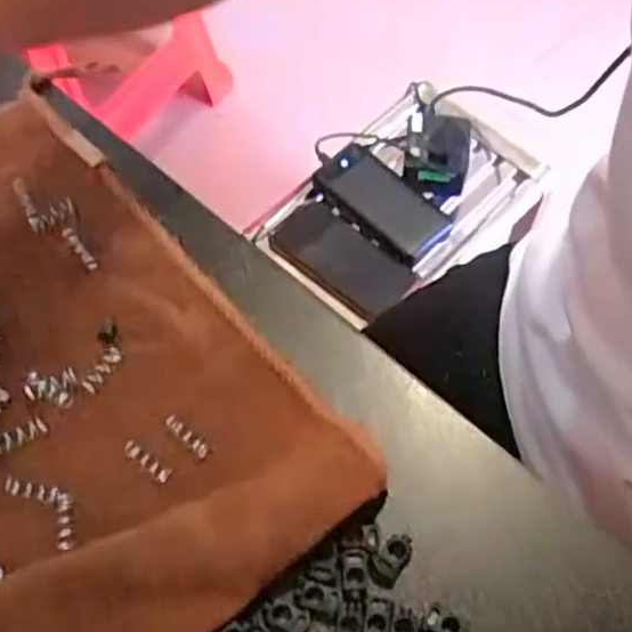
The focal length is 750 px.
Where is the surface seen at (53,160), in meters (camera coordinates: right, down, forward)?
(-0.109, -0.064, 0.327)

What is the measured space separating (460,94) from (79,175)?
67.5 cm

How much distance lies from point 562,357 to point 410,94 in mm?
640

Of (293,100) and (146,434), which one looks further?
(293,100)

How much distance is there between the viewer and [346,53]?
884 mm

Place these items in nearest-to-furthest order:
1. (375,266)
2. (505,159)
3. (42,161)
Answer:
(42,161), (375,266), (505,159)

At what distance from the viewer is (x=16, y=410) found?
0.272m

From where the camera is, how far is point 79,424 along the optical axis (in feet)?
0.885

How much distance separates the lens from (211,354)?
0.925 feet

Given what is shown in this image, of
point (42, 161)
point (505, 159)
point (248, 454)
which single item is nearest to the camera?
point (248, 454)

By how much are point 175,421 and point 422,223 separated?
601 mm

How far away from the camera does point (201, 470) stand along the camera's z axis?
10.28 inches

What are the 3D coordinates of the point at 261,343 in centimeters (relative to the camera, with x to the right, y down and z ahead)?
(-2.0, 1.1, 28.2)

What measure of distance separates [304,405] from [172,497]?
0.181ft

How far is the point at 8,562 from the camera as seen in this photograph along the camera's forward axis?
0.247 meters

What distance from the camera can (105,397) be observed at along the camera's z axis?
275 millimetres

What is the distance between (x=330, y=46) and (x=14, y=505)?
72.7 centimetres

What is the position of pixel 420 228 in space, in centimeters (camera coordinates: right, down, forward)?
(11.5, -9.5, 82.4)

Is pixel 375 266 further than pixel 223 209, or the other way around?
pixel 223 209

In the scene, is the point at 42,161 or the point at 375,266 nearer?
the point at 42,161

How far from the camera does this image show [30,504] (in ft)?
0.843

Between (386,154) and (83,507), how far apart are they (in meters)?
0.700

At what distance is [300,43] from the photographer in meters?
0.860
